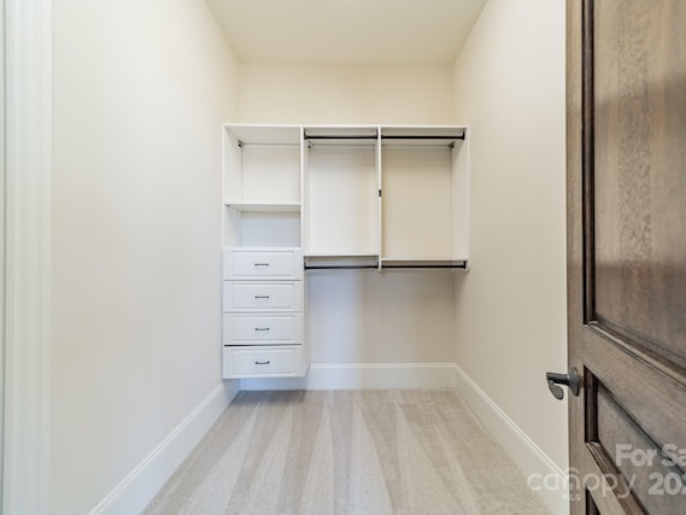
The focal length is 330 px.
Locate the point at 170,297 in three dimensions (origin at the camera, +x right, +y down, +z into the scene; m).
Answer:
(-0.83, 0.19, 1.64)

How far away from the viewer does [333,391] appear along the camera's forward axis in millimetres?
2574

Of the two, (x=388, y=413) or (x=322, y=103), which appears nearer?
(x=388, y=413)

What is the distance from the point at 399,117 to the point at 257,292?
1.74 meters

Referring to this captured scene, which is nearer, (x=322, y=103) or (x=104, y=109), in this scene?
(x=104, y=109)

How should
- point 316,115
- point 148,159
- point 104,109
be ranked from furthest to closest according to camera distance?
1. point 316,115
2. point 148,159
3. point 104,109

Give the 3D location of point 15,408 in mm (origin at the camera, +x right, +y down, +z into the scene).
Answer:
(-826, 380, 867)

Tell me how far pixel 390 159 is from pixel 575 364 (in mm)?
2159

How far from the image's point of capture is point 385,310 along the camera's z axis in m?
2.65

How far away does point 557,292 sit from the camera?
1286 millimetres

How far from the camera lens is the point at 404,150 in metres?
2.60

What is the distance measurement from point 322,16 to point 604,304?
7.48ft

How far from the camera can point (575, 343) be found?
710mm

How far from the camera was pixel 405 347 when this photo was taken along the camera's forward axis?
8.65ft

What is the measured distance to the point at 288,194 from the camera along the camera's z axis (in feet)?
8.61

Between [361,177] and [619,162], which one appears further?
[361,177]

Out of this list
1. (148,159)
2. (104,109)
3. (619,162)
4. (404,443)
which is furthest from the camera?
(404,443)

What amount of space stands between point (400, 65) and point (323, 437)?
2.72m

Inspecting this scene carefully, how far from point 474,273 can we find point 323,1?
75.6 inches

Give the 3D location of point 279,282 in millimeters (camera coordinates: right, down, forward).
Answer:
(-433, 173, 2281)

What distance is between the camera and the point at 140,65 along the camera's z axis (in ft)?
4.63

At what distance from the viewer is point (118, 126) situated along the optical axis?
1.28m

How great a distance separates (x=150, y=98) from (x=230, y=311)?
133 centimetres
